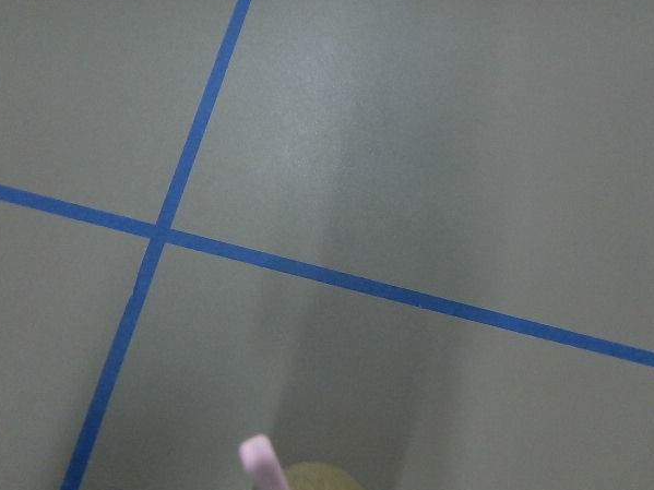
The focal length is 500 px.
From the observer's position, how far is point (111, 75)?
36.7 centimetres

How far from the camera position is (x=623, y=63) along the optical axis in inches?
16.44

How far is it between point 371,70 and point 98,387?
0.966 feet

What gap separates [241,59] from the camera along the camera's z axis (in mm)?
382

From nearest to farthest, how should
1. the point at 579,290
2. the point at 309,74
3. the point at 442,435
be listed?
the point at 442,435
the point at 579,290
the point at 309,74

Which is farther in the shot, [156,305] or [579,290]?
[579,290]

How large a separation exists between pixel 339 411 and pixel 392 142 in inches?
7.70

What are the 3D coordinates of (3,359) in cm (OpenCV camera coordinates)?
(-19.8, 7.0, 31.1)

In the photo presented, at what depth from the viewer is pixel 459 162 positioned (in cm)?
37.8

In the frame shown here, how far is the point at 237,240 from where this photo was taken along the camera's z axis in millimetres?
345

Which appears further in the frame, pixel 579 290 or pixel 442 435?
pixel 579 290

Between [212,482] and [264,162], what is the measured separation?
21.2 centimetres

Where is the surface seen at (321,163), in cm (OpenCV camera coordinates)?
(-0.4, -5.9, 36.6)

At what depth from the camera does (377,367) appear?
33.3cm

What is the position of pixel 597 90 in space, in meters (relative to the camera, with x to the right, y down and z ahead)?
(0.221, -0.127, 0.408)

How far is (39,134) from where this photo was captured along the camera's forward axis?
1.148ft

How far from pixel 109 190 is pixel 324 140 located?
0.15 metres

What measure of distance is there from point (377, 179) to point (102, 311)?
20.6 centimetres

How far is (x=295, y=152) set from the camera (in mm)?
366

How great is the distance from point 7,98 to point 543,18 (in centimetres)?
42.0

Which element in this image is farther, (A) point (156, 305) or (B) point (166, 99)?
(B) point (166, 99)

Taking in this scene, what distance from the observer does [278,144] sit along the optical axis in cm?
36.7

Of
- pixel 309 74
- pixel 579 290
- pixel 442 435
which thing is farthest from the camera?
pixel 309 74
